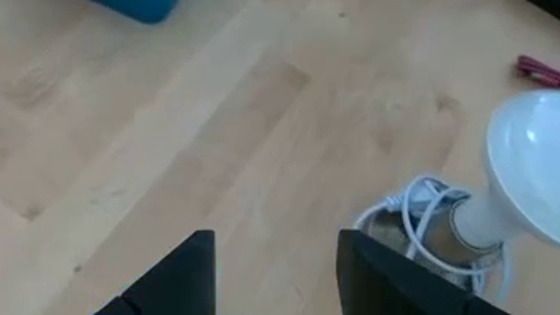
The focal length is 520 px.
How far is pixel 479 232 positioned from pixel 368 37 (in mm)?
254

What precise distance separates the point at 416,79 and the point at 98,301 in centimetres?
35.7

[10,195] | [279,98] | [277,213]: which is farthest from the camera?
[279,98]

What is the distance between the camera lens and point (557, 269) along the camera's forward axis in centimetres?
45.9

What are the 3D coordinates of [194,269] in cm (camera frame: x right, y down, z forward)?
(-1.4, 1.8, 8.4)

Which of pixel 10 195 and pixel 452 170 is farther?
pixel 452 170

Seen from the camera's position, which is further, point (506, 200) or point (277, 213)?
point (277, 213)

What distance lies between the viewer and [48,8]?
1.404ft

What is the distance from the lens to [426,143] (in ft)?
1.582

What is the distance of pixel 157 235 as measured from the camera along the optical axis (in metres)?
0.365

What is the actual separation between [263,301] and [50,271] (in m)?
0.147

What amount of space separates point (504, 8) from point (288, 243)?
1.333ft

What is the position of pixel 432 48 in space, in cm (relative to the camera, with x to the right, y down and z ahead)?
(15.4, -11.1, 54.6)

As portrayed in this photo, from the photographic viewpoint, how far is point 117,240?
0.354m

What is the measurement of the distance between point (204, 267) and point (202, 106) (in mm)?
351

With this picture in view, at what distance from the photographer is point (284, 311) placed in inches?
14.49

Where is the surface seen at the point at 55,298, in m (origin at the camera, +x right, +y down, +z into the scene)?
(-0.147, 0.092, 0.324)

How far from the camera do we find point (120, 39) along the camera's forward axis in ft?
1.429

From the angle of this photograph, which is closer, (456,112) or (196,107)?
(196,107)

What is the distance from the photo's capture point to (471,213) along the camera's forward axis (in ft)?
1.107

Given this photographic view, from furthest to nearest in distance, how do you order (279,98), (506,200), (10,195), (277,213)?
(279,98)
(277,213)
(10,195)
(506,200)

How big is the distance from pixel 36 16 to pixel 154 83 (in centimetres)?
11.8

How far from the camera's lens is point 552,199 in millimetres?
267
